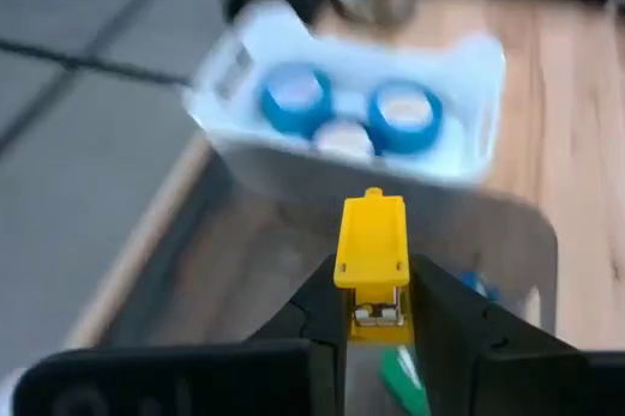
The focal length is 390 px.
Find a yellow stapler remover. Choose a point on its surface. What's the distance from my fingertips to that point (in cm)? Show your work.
Where the fingertips would meet: at (385, 271), depth ≈ 11.0 cm
Yellow stapler remover: at (372, 273), depth ≈ 8.4 cm
Ahead = object depth - fingertip depth = 8.4 - 11.0 = -2.6 cm
Right of the fingertips ≈ -0.5 cm
Down from the fingertips ≈ -0.4 cm
Distance = √(ahead² + right² + down²) = √((-2.6)² + (-0.5)² + (-0.4)²) = 2.7 cm
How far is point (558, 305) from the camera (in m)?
0.261
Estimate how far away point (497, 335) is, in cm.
6.3
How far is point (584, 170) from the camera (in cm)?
31.6
